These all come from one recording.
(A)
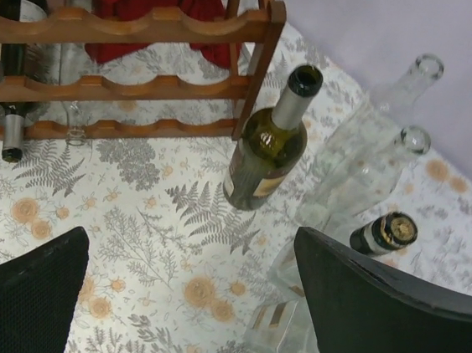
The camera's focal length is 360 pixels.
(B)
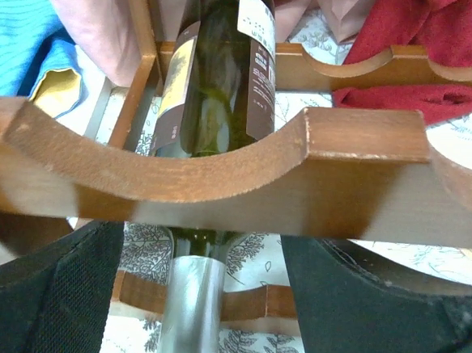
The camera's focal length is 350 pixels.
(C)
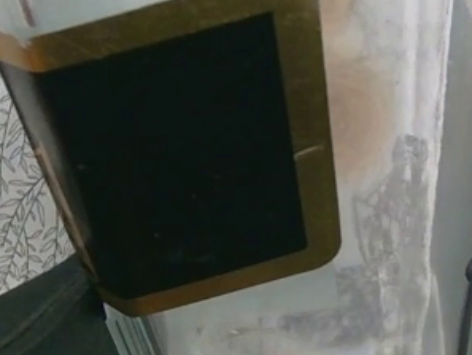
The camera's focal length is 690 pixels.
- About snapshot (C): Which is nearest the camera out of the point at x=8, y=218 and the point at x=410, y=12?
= point at x=410, y=12
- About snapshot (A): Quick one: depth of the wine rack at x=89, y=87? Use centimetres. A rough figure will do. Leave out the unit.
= 44
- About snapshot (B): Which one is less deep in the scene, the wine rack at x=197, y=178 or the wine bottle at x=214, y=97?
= wine rack
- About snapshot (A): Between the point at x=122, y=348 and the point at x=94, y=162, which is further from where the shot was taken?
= point at x=94, y=162
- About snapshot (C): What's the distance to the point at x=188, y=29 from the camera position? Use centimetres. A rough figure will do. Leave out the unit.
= 7
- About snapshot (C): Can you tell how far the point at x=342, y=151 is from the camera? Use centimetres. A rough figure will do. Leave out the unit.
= 7
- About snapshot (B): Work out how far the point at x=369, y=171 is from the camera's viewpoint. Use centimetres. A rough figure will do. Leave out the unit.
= 8
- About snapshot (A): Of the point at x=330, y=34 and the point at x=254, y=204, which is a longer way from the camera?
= point at x=330, y=34
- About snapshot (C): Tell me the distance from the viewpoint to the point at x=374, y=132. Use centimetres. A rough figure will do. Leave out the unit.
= 7
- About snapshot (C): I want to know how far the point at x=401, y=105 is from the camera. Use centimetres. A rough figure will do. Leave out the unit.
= 7
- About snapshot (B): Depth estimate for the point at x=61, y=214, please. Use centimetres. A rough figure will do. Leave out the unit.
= 10
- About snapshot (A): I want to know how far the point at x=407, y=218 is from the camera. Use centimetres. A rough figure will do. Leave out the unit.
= 29
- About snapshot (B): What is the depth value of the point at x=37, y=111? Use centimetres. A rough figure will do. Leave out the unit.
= 9
